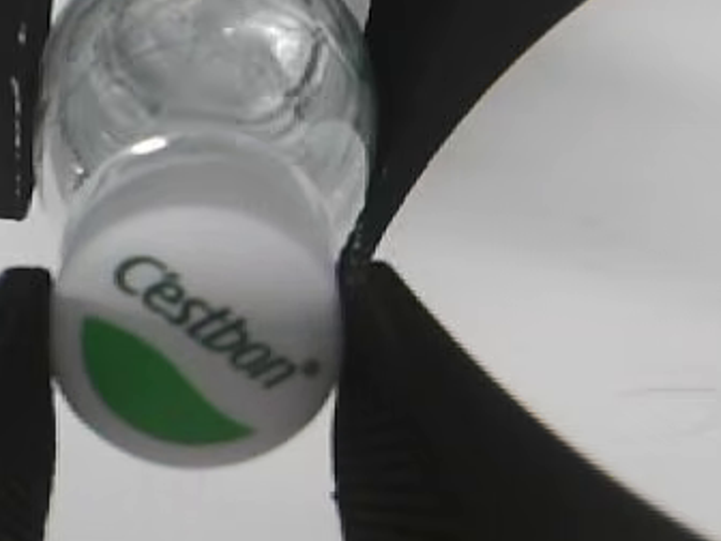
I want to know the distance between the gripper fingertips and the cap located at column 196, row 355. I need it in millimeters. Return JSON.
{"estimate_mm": 18}

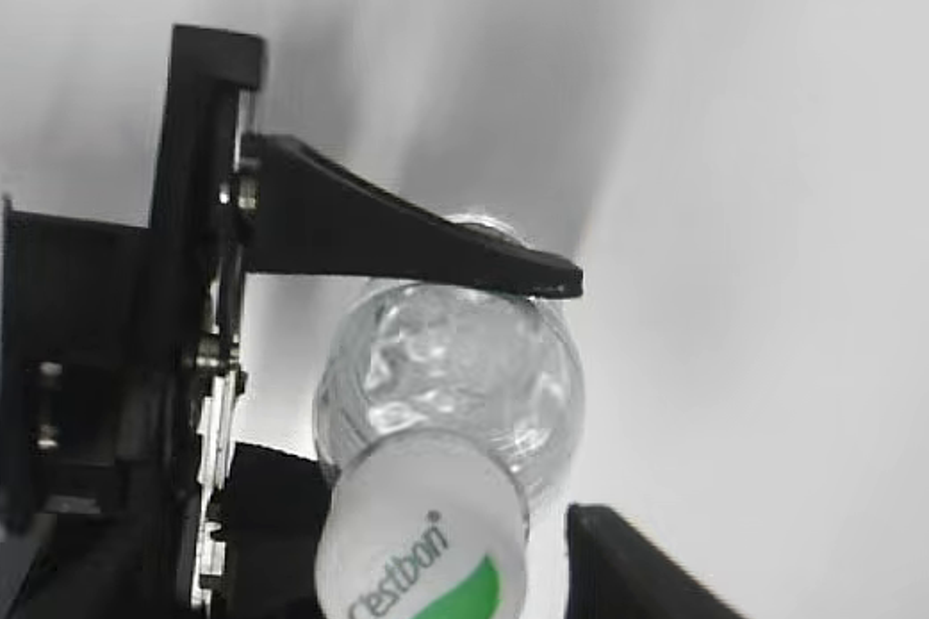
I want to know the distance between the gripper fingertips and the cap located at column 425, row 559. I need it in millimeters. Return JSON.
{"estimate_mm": 9}

